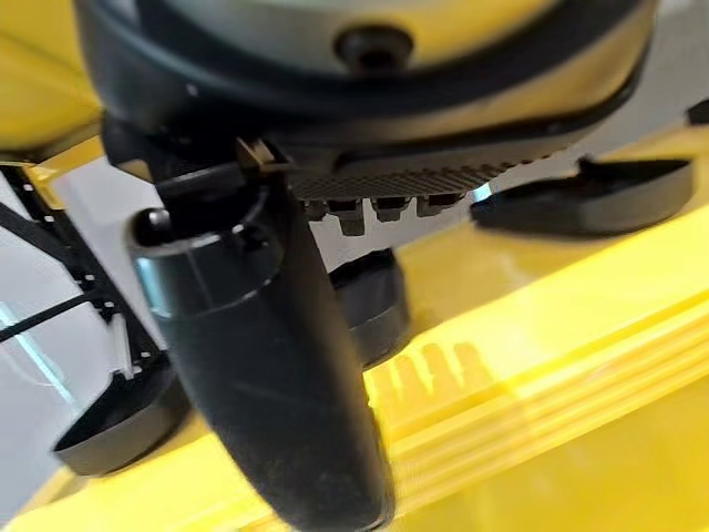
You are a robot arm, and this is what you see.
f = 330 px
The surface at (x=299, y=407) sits 61 millimeters from the camera.
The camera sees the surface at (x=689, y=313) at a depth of 198 millimeters.
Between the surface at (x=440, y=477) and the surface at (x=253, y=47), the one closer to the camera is the surface at (x=253, y=47).
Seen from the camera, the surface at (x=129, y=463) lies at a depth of 311 millimeters.
